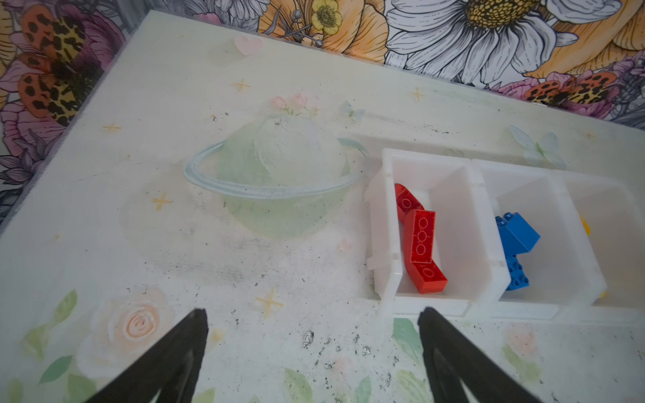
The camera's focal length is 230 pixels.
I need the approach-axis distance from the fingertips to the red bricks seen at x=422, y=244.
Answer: Approximately 17.4 cm
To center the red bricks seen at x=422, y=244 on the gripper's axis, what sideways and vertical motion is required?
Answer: 14.0 cm to the right and 9.9 cm down
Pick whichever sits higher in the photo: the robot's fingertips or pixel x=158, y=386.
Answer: The robot's fingertips
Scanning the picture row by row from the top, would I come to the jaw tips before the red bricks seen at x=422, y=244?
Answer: No
